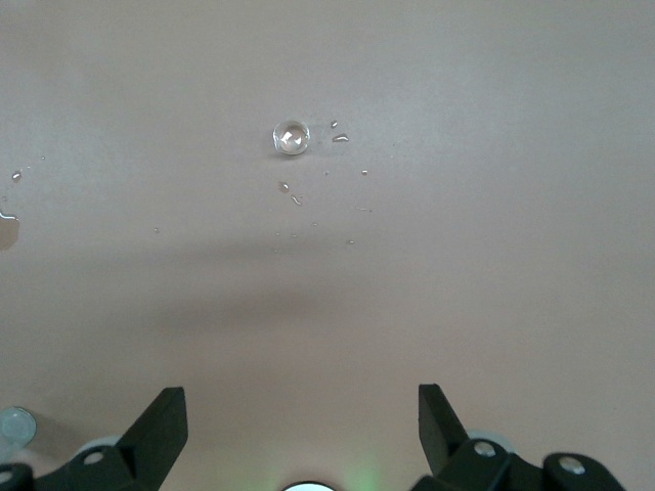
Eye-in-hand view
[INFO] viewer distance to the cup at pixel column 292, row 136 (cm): 61
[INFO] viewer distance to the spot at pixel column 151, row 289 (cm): 65
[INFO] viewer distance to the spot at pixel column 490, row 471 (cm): 10
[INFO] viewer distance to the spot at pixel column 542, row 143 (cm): 61
